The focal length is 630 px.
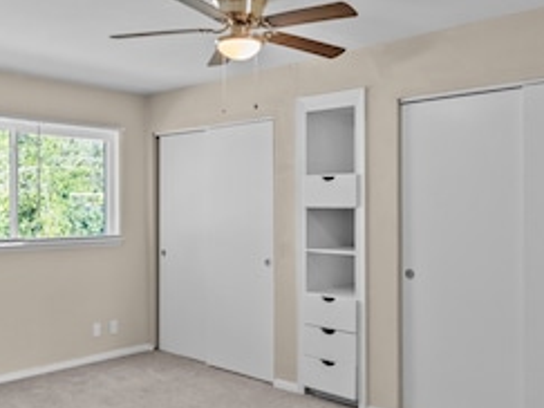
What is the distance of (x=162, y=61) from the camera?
4.33m

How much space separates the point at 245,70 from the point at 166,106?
106cm

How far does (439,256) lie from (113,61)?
2519 mm

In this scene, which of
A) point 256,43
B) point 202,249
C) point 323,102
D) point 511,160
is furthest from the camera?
point 202,249

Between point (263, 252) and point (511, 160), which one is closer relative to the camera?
point (511, 160)

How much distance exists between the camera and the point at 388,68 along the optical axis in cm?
396

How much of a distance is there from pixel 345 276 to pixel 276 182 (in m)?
0.86

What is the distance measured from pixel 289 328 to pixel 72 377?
170 cm

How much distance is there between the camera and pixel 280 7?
10.6 ft

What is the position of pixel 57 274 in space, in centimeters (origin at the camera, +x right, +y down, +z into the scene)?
(-172, 56, 493)

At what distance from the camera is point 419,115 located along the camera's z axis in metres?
3.86

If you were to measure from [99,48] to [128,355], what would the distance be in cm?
271

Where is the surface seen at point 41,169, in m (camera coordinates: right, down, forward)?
(-1.84, -0.27, 4.93)

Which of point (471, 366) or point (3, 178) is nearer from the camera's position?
point (471, 366)

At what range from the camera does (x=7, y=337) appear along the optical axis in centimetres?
459

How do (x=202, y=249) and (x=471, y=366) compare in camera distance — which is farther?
(x=202, y=249)

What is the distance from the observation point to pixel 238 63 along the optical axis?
4514 millimetres

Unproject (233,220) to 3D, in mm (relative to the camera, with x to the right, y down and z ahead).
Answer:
(-312, 138, 4986)

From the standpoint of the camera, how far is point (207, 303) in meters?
5.19

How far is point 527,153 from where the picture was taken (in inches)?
132

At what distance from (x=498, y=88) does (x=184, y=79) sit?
246cm

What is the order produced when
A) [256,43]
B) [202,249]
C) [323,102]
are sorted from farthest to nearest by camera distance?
[202,249] → [323,102] → [256,43]

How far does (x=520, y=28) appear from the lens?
339 cm
